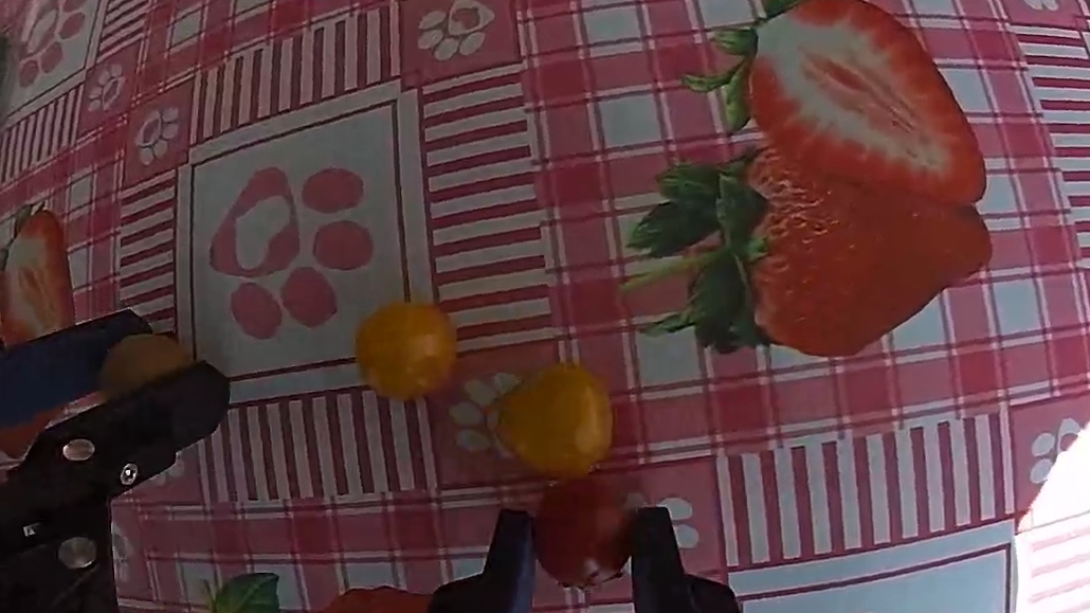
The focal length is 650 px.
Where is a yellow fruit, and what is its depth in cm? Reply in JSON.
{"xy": [556, 420], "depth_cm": 11.9}
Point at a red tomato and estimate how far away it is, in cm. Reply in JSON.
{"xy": [580, 516], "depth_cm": 11.5}
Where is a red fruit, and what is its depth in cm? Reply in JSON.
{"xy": [845, 91], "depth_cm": 12.9}
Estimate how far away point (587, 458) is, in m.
0.122
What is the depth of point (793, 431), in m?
0.129
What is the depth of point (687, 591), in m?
0.090
